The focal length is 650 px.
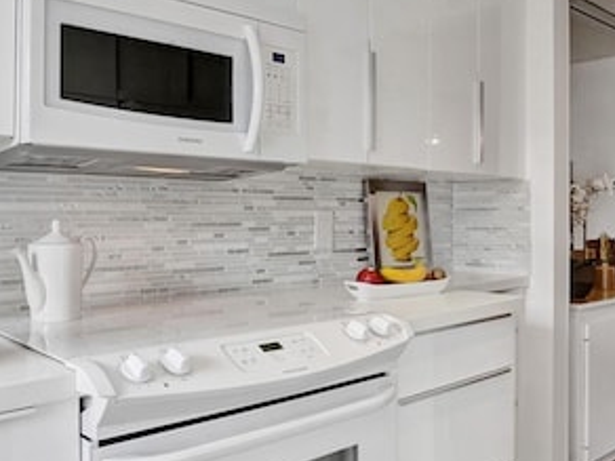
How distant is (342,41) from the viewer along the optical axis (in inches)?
80.8

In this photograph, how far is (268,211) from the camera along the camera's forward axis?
2.35 metres

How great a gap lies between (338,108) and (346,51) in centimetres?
19

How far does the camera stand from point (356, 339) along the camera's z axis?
1.62m

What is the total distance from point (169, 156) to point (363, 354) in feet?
2.23

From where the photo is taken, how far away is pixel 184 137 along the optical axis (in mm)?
1614

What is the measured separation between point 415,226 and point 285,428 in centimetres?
162

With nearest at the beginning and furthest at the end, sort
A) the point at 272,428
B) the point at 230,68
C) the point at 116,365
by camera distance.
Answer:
the point at 116,365, the point at 272,428, the point at 230,68

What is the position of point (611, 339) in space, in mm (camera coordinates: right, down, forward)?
(1432, 517, 3272)

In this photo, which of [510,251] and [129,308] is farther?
[510,251]

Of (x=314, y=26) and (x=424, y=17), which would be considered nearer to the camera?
(x=314, y=26)

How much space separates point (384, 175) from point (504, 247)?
67 cm

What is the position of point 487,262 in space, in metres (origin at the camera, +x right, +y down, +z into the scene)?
(0.80, 0.14, 3.05)

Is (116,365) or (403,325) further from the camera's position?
(403,325)

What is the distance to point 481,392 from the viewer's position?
211 centimetres

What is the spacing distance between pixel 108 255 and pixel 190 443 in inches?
31.9

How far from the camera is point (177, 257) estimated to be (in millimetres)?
2065

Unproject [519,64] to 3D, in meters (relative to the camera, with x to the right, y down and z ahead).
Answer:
(0.90, -0.72, 2.91)

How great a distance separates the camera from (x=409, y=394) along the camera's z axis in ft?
6.08

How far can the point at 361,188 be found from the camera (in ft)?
8.93

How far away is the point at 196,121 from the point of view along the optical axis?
5.44 ft

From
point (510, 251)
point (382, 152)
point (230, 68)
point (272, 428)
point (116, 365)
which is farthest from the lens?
point (510, 251)

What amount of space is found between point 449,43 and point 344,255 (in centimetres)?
91
